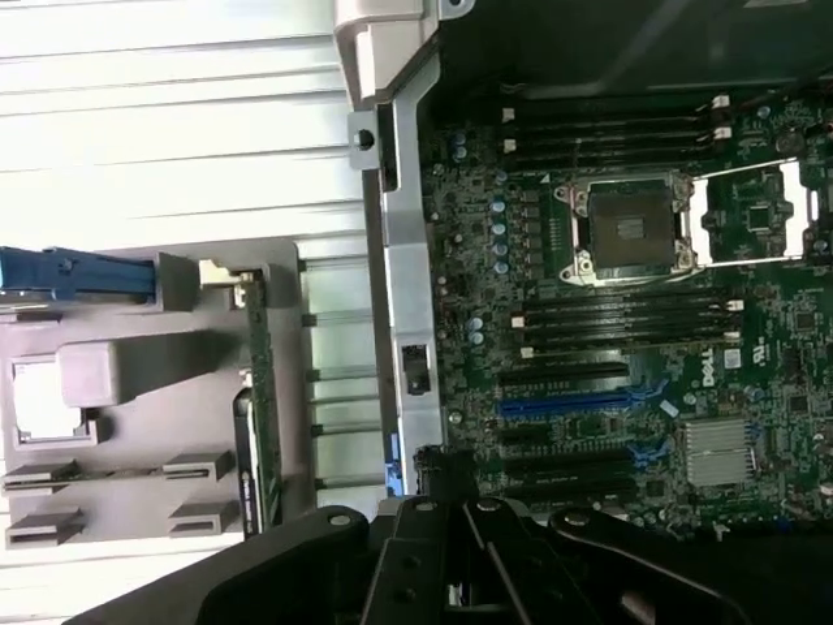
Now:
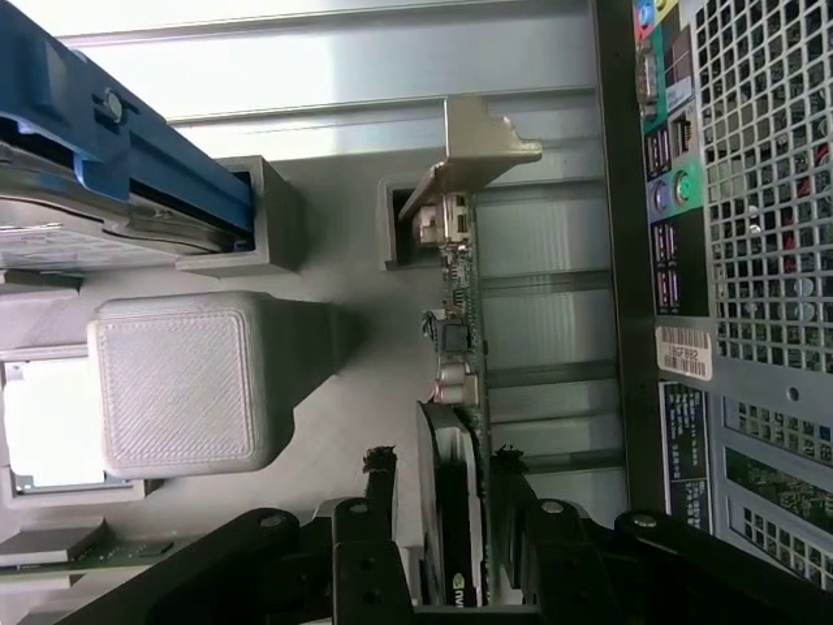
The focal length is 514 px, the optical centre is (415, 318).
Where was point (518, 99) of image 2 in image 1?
[325, 206]
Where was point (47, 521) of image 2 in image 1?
[40, 459]
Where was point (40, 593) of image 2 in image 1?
[35, 498]
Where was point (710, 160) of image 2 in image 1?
hidden
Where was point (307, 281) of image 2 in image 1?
[196, 317]
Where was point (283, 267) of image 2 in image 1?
[177, 310]
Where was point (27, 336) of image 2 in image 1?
[28, 348]
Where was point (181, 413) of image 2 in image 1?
[89, 383]
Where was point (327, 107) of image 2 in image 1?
[210, 211]
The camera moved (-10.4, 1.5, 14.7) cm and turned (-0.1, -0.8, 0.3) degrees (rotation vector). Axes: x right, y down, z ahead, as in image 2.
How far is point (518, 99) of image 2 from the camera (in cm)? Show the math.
Same point in image 1: (325, 206)
Lens distortion: small
Without the rotation = (325, 206) rotated by (0.1, 0.8, -0.3) degrees = (332, 206)
Shift in x = 332 - 518 = -186 px
Pixels from centre = 332 - 415 = -83 px
Depth = (focal length · move right - pixels from centre · move ahead) / shift = (514 · (-10.4) - (-83) · 14.7) / (-186) = (-5345.6 - (-1220.1)) / (-186) = -4125.5 / (-186) = 22.2 cm
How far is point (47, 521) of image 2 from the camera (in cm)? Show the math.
Same point in image 1: (40, 459)
Lens distortion: small
Without the rotation = (40, 459) rotated by (0.1, 0.8, -0.3) degrees = (52, 459)
Shift in y = 459 - 521 = -62 px
Pixels from centre = 459 - 318 = 141 px
Depth = (focal length · move down - pixels from centre · move ahead) / shift = (514 · 1.5 - 141 · 14.7) / (-62) = (771 - 2072.7) / (-62) = -1301.7 / (-62) = 21.0 cm
